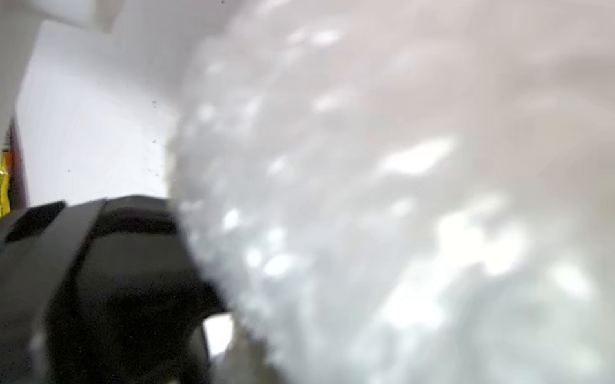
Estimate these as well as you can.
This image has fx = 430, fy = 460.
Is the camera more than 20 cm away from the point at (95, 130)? yes
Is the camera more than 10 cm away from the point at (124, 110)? yes
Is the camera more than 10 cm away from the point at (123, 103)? yes
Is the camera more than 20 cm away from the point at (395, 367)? no
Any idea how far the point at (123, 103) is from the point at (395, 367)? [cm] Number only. 21.4
